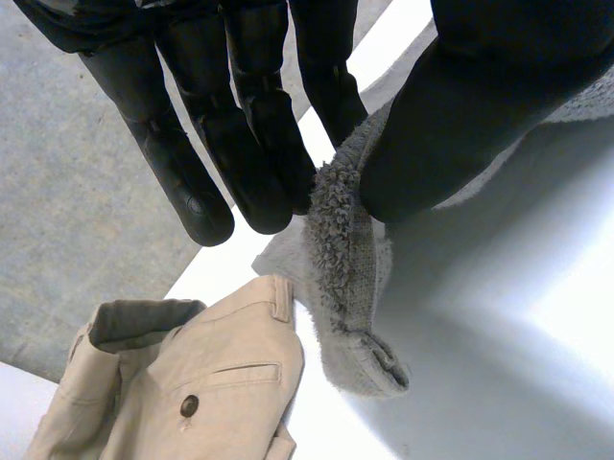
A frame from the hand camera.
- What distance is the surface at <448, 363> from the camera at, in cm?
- About 21.2 centimetres from the camera.
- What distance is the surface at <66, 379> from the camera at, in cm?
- About 26.8 centimetres from the camera.
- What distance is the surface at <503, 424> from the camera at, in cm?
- About 17.7 centimetres from the camera.
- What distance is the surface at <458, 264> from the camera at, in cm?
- About 24.8 centimetres from the camera.
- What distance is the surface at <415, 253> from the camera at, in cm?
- About 27.9 centimetres from the camera.
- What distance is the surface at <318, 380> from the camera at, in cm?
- About 27.2 centimetres from the camera.
